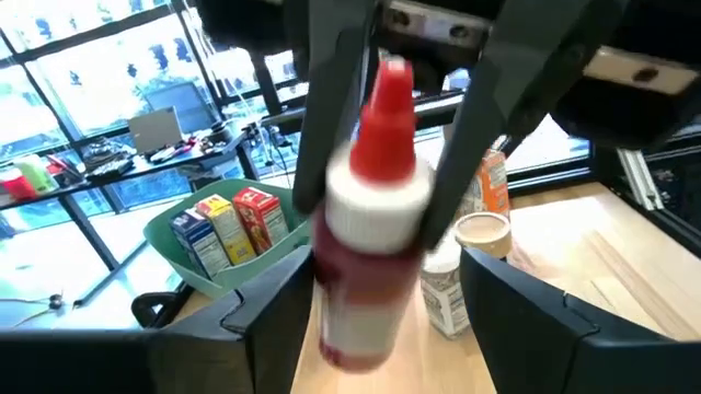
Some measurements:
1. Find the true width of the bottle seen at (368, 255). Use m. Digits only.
0.025
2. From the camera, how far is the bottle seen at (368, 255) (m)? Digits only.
0.089
